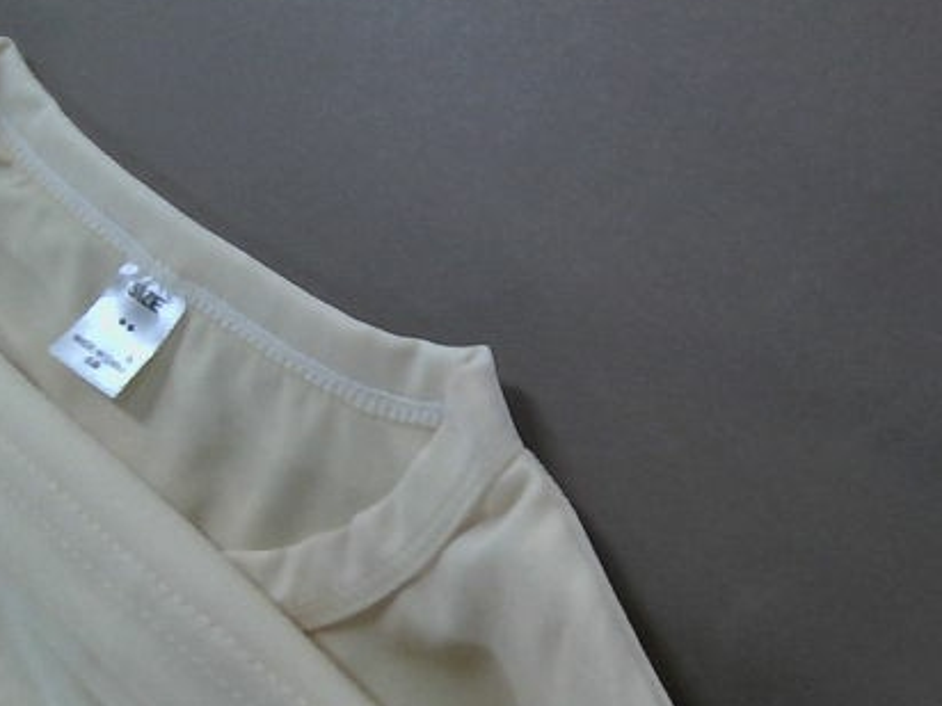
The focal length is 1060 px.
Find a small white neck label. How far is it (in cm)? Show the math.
Location: (120, 332)
Opposite edges: (79, 375), (161, 283)
Span in the image = √((161 − 79)² + (375 − 283)²) = 123 px
True span ≈ 2.8 cm
Distance = focal length × true span ÷ span in the image = 1060 × 2.8 ÷ 123 = 24.1 cm
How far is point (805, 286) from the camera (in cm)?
18.6
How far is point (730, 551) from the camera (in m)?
0.185
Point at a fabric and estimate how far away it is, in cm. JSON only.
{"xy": [232, 686], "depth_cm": 19.4}
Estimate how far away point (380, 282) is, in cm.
21.4
